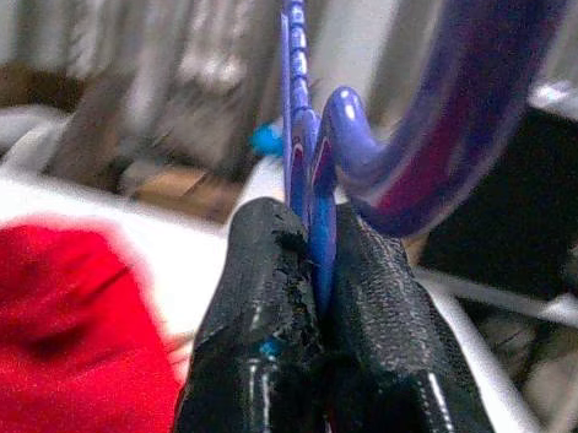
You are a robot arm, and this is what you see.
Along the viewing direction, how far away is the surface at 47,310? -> Looking through the camera, the surface at 47,310 is about 30.7 centimetres away.
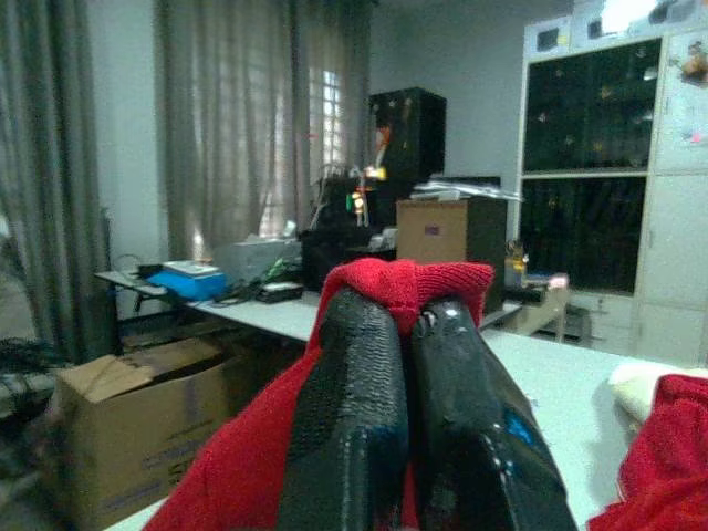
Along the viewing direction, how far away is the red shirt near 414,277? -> Looking through the camera, the red shirt near 414,277 is about 8.2 centimetres away.
